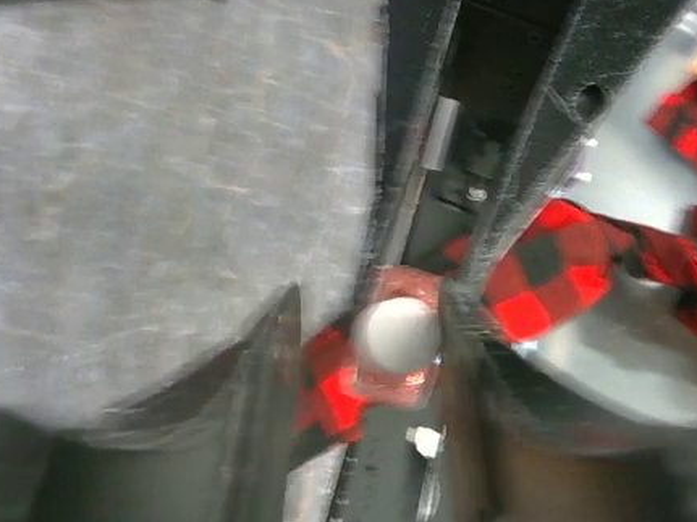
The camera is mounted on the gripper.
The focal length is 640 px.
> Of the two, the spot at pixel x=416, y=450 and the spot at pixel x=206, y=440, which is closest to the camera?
The spot at pixel x=206, y=440.
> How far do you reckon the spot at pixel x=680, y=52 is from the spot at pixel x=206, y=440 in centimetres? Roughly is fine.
80 cm.
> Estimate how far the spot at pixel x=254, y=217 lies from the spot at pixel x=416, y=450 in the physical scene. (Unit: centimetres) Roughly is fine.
21 cm.
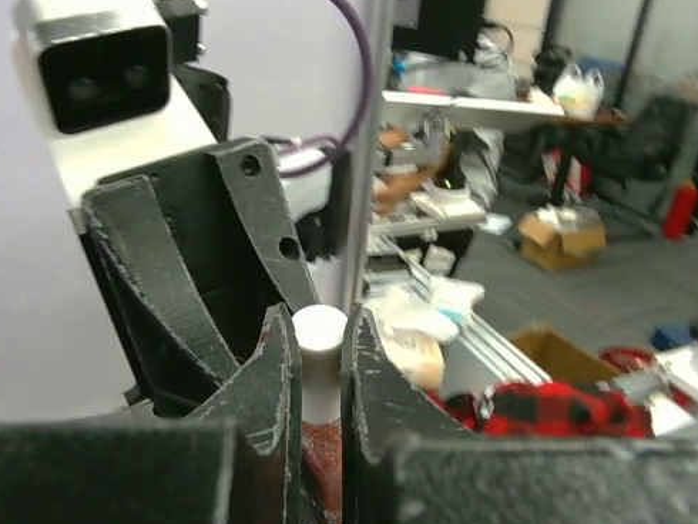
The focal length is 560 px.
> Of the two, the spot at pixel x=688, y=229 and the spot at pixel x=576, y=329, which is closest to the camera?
The spot at pixel x=576, y=329.
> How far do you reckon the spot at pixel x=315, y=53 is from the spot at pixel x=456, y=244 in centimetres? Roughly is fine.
127 cm.
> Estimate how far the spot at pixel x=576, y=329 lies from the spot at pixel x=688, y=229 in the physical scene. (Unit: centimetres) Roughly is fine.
194 cm.
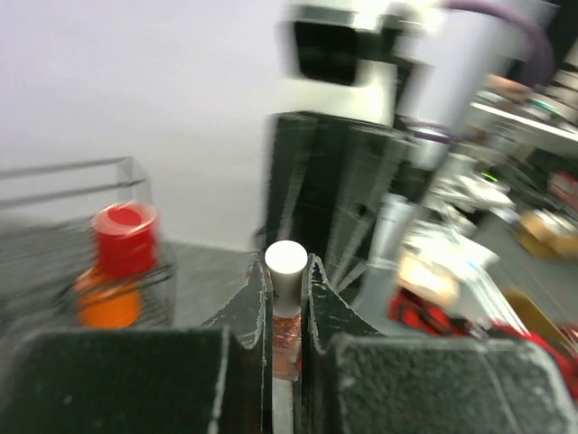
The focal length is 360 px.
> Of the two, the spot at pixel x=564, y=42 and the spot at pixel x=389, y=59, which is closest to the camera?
The spot at pixel x=389, y=59.
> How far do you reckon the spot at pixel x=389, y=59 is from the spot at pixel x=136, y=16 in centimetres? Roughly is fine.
60 cm.
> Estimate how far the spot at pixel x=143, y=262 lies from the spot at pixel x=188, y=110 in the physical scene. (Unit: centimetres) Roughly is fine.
34 cm.
